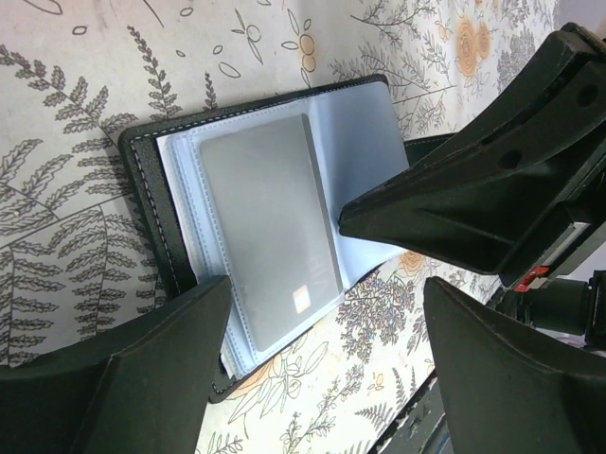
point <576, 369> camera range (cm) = 6.3
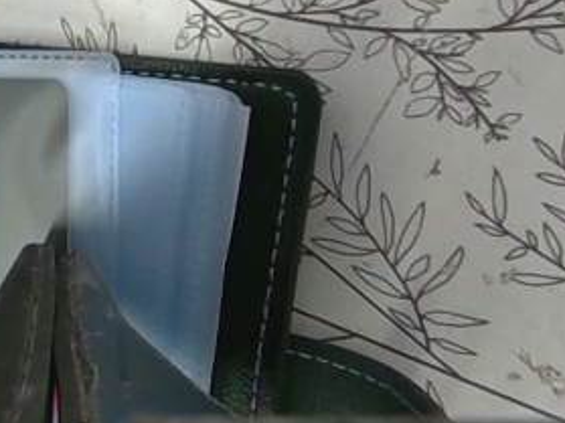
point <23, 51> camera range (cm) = 15.0
